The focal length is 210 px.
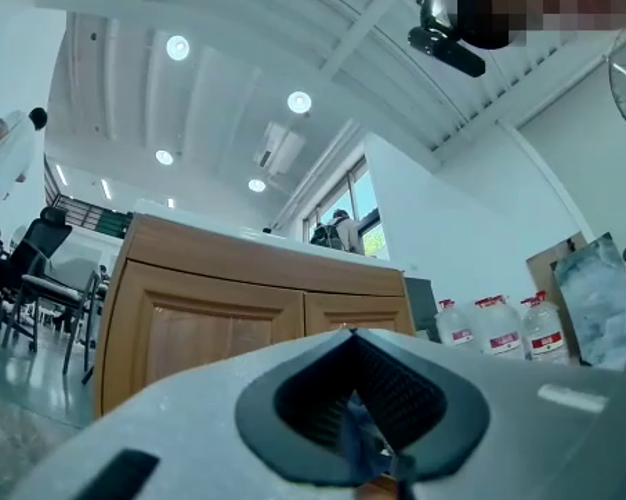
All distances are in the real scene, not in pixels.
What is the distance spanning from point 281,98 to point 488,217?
16.661ft

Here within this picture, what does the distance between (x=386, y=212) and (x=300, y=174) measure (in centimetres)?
380.4

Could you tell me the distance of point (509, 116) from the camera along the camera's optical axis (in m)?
1.575

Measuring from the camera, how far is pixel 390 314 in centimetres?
44.1

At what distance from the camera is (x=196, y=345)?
259 mm

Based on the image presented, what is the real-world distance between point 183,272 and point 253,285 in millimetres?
103

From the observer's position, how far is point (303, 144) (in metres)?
5.267

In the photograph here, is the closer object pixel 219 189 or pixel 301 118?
pixel 301 118

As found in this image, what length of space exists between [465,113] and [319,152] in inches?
163.82

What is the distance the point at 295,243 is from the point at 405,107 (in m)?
2.533

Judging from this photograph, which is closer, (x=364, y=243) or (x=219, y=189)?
(x=364, y=243)

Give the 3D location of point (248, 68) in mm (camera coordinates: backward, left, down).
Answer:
(-3790, 1665, -4117)

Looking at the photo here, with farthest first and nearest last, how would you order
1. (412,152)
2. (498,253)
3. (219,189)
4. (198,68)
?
(219,189)
(198,68)
(412,152)
(498,253)

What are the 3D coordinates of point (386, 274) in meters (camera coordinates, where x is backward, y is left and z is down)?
(-0.487, -0.177, 0.061)

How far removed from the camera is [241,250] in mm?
335

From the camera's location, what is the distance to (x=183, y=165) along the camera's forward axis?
247.94 inches

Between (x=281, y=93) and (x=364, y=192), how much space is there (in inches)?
125.30

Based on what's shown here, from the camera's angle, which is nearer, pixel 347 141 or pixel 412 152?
pixel 412 152

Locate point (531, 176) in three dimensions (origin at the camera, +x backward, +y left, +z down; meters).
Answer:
(-1.404, -2.292, -0.751)

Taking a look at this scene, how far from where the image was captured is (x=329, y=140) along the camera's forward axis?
16.845 ft

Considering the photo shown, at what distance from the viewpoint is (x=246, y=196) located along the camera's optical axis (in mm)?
7296

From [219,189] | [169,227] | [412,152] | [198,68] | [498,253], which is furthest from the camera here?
[219,189]

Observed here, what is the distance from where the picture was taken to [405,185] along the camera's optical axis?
9.966 feet
